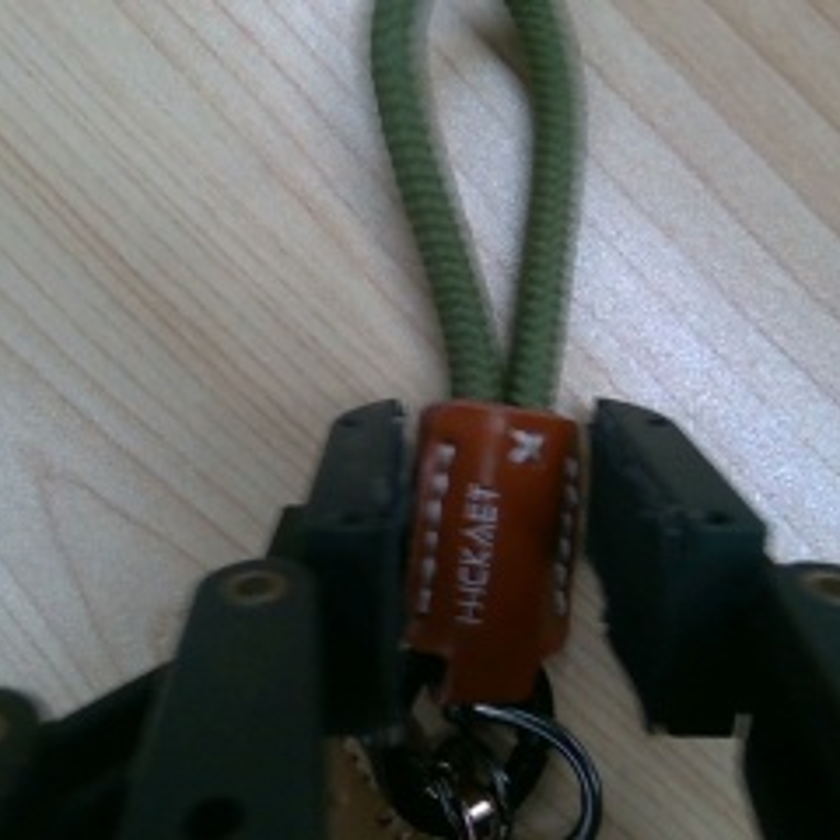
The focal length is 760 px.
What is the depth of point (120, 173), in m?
0.115
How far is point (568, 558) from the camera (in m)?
0.089
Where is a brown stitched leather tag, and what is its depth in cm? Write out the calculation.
Location: (495, 540)
Edges: (478, 700), (505, 408)
Size in the image = √((505 − 478)² + (700 − 408)²) = 293 px
True size ≈ 3.3 cm
Distance from the camera = focal length × true size ÷ size in the image = 760 × 3.3 ÷ 293 = 8.6 cm
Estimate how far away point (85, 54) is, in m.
0.116
